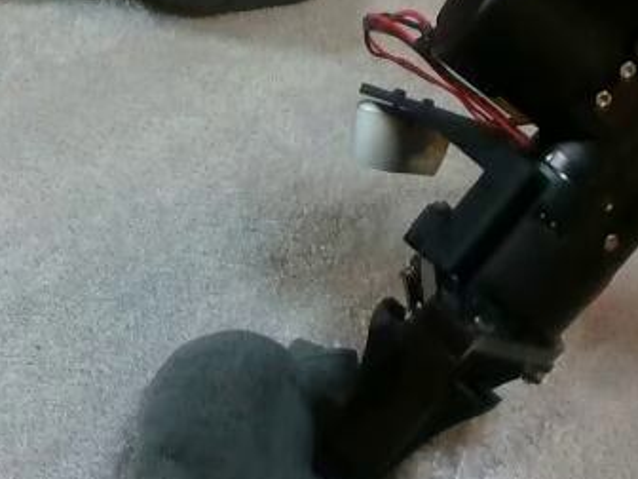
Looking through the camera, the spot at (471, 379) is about 38.4 centimeters away.
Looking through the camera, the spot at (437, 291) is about 38.8 centimeters away.
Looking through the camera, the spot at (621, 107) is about 36.3 centimeters away.
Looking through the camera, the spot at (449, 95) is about 65.7 centimeters away.
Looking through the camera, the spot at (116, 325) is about 47.8 centimeters away.
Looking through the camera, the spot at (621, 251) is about 38.6 centimeters away.
